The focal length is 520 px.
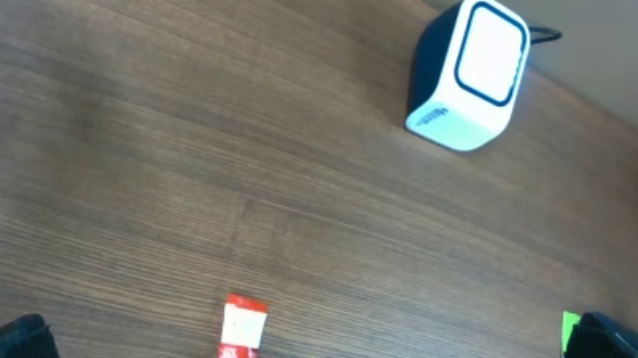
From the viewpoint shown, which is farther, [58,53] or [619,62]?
[619,62]

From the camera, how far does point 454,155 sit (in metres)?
0.518

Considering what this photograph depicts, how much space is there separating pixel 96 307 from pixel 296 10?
29.8cm

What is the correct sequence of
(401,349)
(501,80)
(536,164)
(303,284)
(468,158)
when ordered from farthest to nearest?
(536,164)
(468,158)
(501,80)
(401,349)
(303,284)

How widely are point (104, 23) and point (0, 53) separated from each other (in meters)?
0.073

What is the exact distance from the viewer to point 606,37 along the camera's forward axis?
569 mm

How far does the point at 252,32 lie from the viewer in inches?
17.10

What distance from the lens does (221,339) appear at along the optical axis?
355 mm

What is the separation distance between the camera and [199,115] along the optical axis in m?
0.391

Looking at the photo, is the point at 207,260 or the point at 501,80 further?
the point at 501,80

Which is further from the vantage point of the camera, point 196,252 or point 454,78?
point 454,78

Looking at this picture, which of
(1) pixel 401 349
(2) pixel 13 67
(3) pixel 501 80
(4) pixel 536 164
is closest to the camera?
(2) pixel 13 67

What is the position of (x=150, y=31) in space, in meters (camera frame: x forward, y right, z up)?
(0.388, -0.129, 0.113)

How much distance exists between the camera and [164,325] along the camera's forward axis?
0.341 m

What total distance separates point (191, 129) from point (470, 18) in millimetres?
265

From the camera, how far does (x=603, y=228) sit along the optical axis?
0.613 meters

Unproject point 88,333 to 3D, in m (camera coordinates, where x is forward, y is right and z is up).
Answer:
(0.317, -0.142, -0.094)

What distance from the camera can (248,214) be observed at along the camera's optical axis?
1.284 ft

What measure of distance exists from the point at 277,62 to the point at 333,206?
0.429 ft

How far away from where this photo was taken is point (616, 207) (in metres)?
0.637

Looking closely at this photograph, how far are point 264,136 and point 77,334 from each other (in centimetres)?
19.4

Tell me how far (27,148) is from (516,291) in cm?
44.3

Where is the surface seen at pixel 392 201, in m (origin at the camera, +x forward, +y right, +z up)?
(0.463, 0.065, -0.019)
